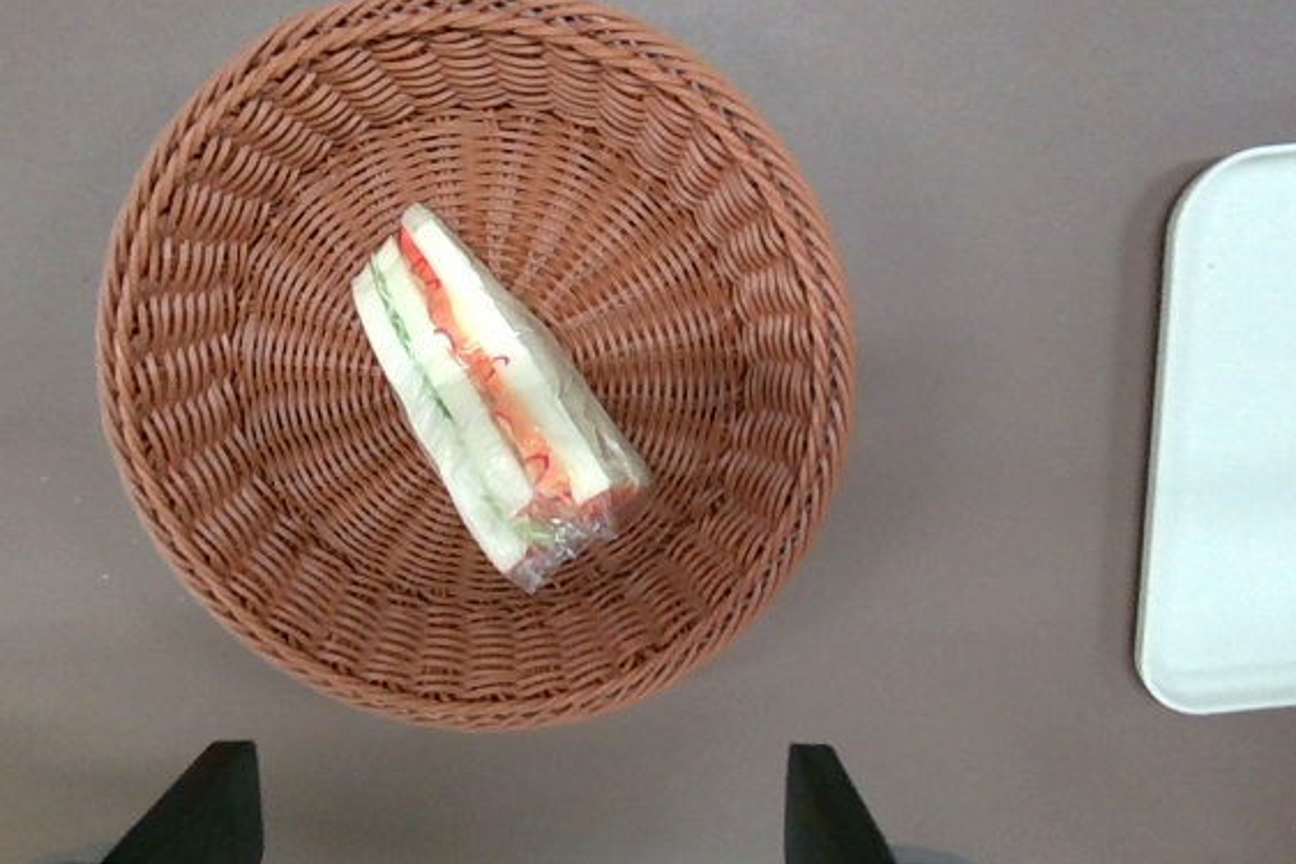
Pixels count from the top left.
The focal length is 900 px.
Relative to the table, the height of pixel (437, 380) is 8.5 centimetres.
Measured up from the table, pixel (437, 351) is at 7.9 centimetres.
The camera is 39.5 centimetres above the table.
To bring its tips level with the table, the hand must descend 25.2 centimetres.
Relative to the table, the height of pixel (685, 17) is 0.0 centimetres.
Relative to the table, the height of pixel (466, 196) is 1.5 centimetres.
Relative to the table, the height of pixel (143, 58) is 0.0 centimetres.
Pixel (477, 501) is 11.7 centimetres above the table.
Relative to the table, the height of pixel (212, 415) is 2.1 centimetres.
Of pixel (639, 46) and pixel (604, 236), pixel (604, 236) is lower.
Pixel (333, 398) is 1.6 centimetres above the table.
